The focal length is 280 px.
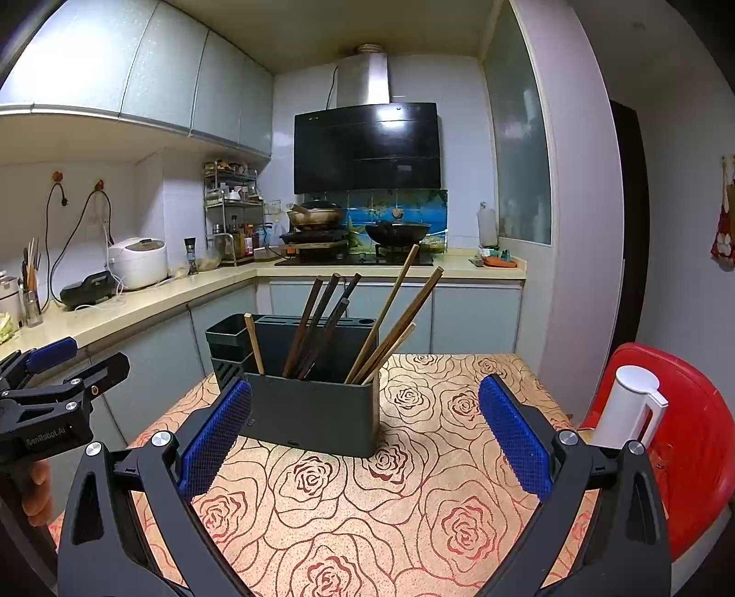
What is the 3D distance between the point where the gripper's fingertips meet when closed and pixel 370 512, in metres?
0.214

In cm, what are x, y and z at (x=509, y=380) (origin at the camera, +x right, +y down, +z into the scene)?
(27.1, 15.0, 46.8)

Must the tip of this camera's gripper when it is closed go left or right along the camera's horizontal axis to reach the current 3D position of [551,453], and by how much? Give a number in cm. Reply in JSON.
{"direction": "right", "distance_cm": 4.9}

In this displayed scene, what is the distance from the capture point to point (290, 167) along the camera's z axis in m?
1.648

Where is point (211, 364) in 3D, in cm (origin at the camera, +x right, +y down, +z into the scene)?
(-59.3, 24.6, 96.0)

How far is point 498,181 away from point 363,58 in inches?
45.31

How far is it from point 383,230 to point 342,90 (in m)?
1.012

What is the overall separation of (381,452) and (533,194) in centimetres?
106.0

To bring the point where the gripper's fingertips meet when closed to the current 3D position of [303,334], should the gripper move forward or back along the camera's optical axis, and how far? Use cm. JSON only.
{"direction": "forward", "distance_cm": 14.9}

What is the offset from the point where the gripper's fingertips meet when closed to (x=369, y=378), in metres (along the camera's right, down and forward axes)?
(0.003, 0.045, 0.164)

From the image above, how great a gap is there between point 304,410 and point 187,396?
0.294 meters

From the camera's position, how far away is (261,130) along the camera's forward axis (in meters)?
1.478

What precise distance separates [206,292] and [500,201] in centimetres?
151.9

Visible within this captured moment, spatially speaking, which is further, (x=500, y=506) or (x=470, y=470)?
(x=470, y=470)

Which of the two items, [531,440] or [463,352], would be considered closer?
[531,440]

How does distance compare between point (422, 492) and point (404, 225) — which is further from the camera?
point (404, 225)

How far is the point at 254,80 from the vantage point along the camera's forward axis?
1283 millimetres

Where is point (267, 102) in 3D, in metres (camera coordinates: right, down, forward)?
(-0.660, -1.340, 1.479)

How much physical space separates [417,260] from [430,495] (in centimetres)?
114.9

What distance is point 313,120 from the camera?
142.3 centimetres

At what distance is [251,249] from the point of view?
1.536m

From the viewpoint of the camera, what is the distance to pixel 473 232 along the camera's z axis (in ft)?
5.082

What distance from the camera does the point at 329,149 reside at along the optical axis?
4.793 ft

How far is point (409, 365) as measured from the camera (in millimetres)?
559

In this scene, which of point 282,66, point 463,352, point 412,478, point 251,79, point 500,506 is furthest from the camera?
point 282,66

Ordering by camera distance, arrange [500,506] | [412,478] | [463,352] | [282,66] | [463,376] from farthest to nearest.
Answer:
[282,66]
[463,352]
[463,376]
[412,478]
[500,506]

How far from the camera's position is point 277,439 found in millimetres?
337
